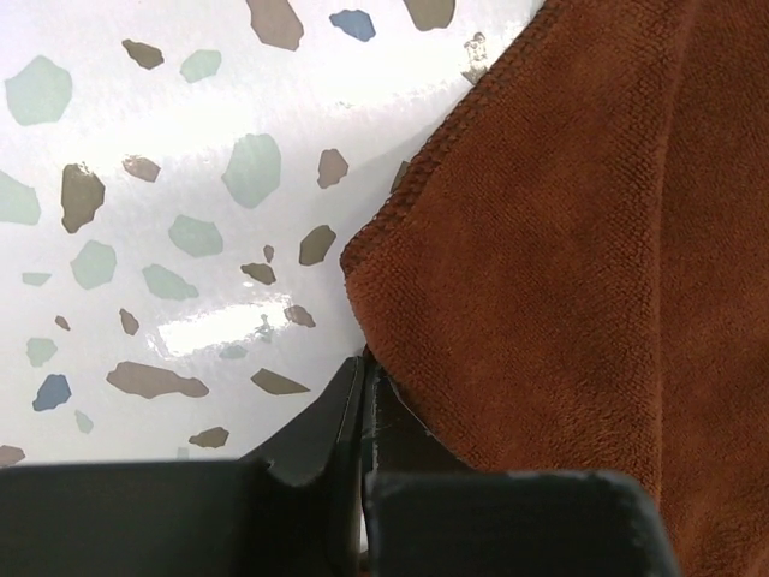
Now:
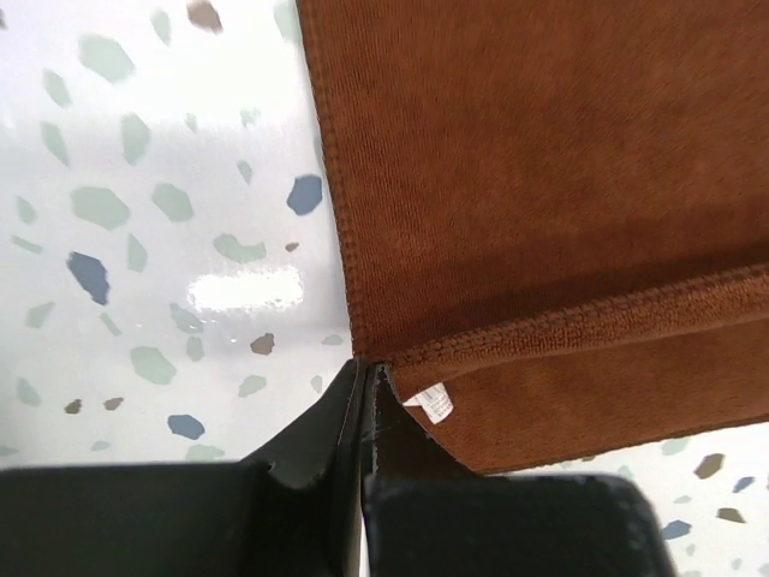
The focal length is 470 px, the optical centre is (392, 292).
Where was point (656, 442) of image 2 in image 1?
hidden
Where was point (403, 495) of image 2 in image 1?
on the gripper
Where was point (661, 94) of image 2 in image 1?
out of view
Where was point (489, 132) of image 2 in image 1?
out of view
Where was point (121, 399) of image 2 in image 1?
out of view
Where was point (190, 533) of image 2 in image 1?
on the gripper
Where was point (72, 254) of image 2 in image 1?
out of view
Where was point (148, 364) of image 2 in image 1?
out of view
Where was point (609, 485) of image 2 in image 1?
on the gripper
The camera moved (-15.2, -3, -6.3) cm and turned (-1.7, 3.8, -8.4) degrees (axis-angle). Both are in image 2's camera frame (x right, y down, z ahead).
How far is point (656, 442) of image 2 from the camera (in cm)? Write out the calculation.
Match in image 1: hidden, so can't triangulate
Depth ~ 22.3 cm
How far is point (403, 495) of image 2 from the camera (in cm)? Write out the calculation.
Match in image 1: it moves with the camera, so can't triangulate
Depth ~ 3.2 cm
